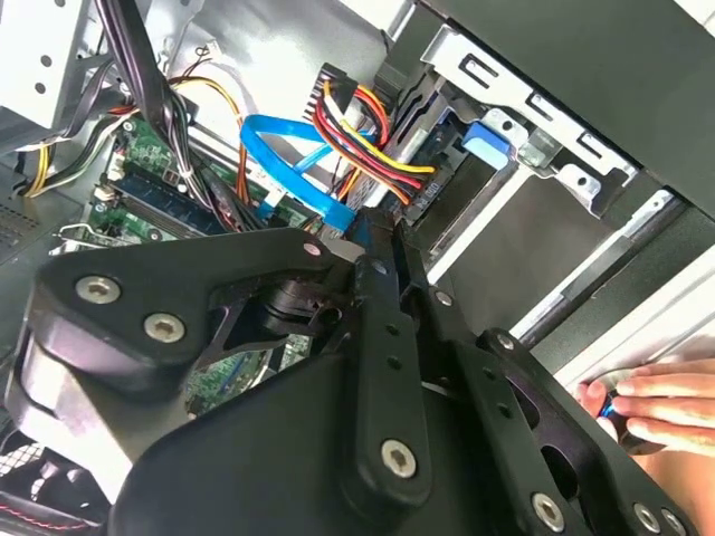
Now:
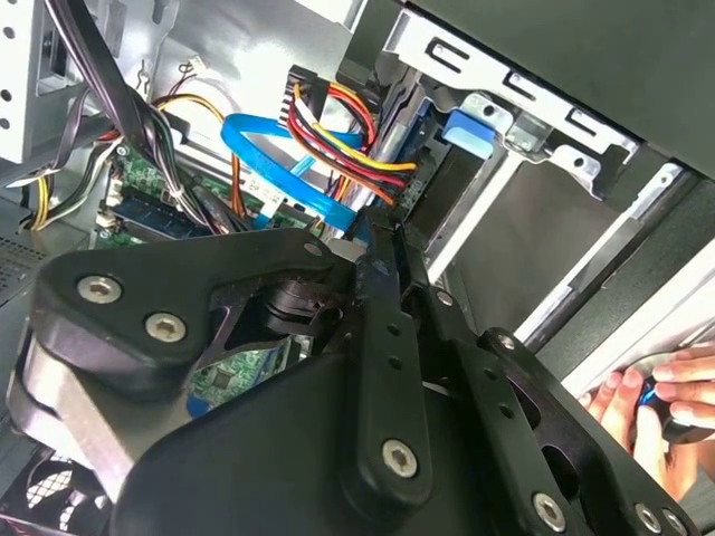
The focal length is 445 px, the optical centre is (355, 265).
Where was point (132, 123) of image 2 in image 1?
[154, 101]
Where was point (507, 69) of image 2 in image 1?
[531, 90]
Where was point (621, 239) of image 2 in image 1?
[613, 255]
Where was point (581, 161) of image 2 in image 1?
[584, 180]
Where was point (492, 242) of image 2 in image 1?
[483, 250]
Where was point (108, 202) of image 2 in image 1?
[110, 176]
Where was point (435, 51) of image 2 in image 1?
[468, 66]
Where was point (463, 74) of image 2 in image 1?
[490, 90]
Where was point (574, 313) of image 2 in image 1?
[564, 319]
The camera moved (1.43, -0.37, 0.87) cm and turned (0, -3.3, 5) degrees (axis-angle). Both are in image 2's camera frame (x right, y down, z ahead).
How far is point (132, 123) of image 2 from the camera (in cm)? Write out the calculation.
In image 1: (154, 101)
Lens distortion: small
Without the rotation = (154, 101) rotated by (0, 3.3, -5) degrees = (171, 122)
Shift in x = 171 − 132 = 39 px
Pixels from centre = 171 − 355 = -184 px
Depth = (focal length × move right − pixels from centre × move ahead) ÷ shift = (445 × 1.43 − (-184) × 0.87) ÷ 39 = (636.35 − (-160.08)) ÷ 39 = 796.43 ÷ 39 = 20.4 cm
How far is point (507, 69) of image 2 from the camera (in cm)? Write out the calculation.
In image 1: (531, 90)
Lens distortion: small
Without the rotation = (531, 90) rotated by (0, 3.3, -5) degrees = (545, 70)
Shift in x = 545 − 507 = 38 px
Pixels from centre = 545 − 355 = 190 px
Depth = (focal length × move right − pixels from centre × move ahead) ÷ shift = (445 × 1.43 − 190 × 0.87) ÷ 38 = (636.35 − 165.3) ÷ 38 = 471.05 ÷ 38 = 12.4 cm
